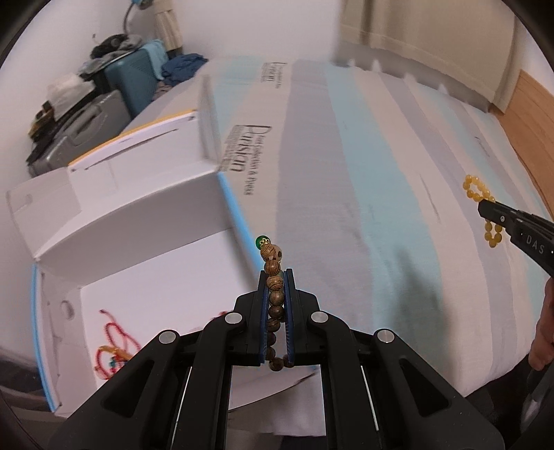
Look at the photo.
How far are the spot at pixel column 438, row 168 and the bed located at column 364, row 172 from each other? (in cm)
I'd say 27.5 centimetres.
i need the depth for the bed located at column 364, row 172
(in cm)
Roughly 41.7 centimetres.
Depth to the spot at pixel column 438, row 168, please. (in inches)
It's 17.8 inches away.
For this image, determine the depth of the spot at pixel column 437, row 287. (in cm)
Looks like 27.2 centimetres.
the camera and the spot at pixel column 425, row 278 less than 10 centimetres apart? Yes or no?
no
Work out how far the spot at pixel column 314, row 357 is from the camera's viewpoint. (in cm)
I'd estimate 6.4 centimetres.
